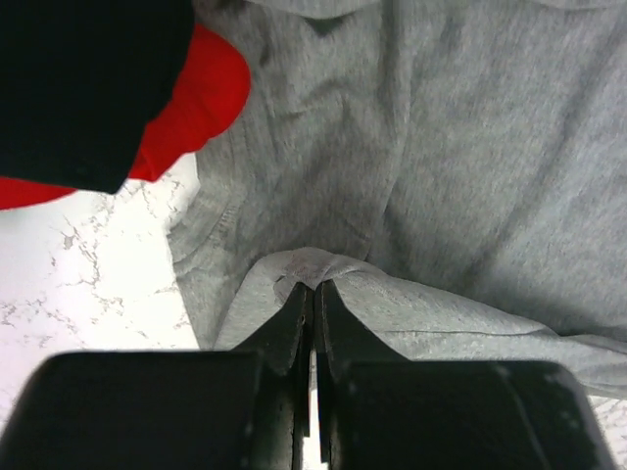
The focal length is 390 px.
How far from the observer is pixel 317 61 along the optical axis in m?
0.18

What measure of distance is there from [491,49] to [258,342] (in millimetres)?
178

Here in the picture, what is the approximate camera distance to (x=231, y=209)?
22.7cm

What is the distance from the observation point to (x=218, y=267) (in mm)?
250

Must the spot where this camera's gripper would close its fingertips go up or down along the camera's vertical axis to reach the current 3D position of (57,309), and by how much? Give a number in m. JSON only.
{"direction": "down", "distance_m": 0.034}

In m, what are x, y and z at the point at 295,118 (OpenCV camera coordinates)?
(-0.012, -0.061, 0.198)

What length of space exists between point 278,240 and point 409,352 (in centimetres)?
11.6

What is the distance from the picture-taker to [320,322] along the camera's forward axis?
0.10 metres

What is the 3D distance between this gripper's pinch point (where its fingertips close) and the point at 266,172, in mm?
89

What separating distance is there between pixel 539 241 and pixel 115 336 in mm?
306

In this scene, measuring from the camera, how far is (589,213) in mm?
235

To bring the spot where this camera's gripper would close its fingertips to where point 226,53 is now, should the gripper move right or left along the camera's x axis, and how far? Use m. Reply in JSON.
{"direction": "left", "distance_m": 0.031}

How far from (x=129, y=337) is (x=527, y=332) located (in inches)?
11.36

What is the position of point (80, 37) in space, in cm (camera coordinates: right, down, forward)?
(-5.4, -4.5, 8.6)

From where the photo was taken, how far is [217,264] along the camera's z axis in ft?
0.82

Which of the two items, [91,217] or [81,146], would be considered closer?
[81,146]

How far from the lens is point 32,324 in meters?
0.28

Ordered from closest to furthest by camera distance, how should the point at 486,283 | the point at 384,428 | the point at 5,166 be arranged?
1. the point at 384,428
2. the point at 5,166
3. the point at 486,283

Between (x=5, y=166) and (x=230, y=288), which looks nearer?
(x=5, y=166)

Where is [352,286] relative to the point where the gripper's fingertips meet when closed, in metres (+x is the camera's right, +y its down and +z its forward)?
(0.021, 0.010, 0.071)

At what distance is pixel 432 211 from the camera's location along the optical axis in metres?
0.23

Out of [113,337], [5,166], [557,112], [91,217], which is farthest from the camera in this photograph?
[113,337]

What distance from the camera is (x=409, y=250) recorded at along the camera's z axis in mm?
247

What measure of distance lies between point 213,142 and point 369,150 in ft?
0.28

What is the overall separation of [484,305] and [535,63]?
0.15 metres

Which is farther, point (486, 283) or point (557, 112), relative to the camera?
point (486, 283)

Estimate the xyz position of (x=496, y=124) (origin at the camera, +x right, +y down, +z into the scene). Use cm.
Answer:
(9.4, -5.9, 20.2)
